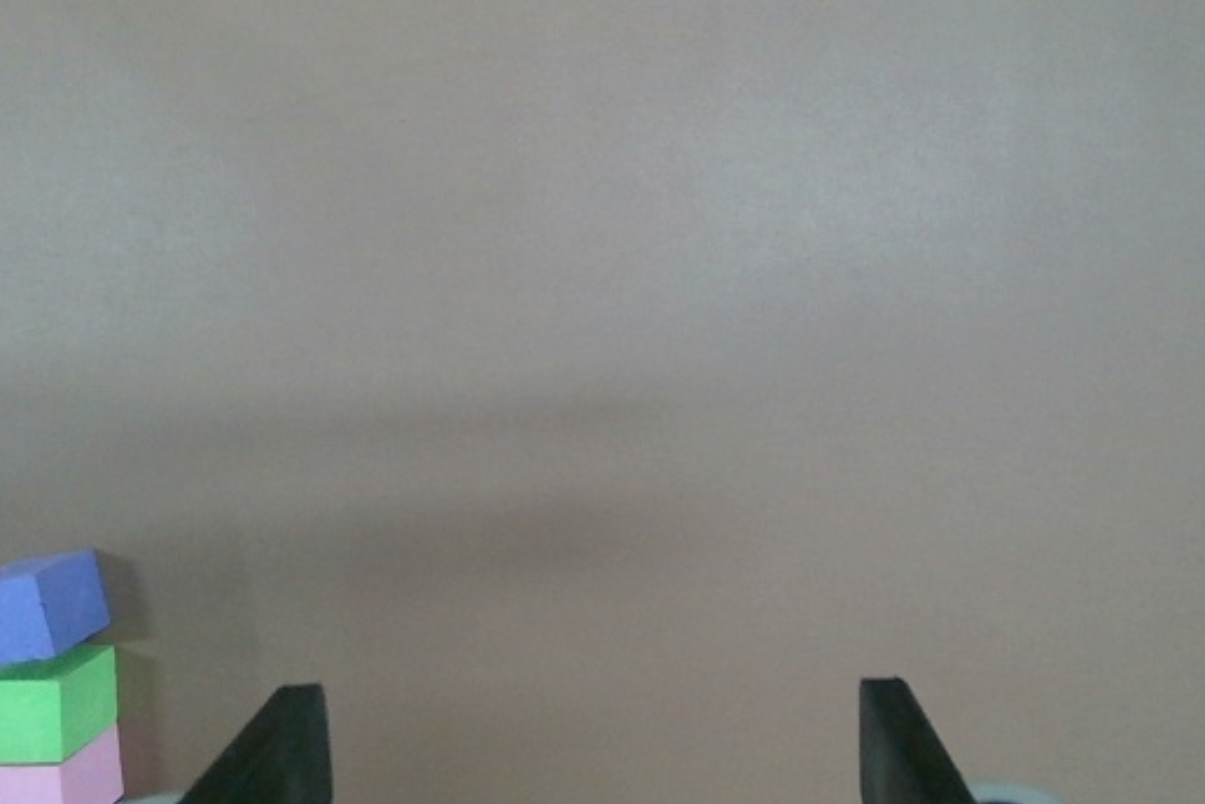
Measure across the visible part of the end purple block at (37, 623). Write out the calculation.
Physical size ≈ 6.9 cm
Opposite edges: (24, 562), (46, 660)
Size in pixels = √((46 - 24)² + (660 - 562)²) = 100 px
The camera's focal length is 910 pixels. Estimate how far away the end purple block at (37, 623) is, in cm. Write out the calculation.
Depth = focal length · physical size / size in pixels = 910 · 6.9 / 100 = 62.8 cm
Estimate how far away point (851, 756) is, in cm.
65.7
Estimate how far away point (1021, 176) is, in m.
0.609
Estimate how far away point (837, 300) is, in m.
0.624
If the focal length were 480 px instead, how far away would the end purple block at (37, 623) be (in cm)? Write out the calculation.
Depth = focal length · physical size / size in pixels = 480 · 6.9 / 100 = 33.1 cm
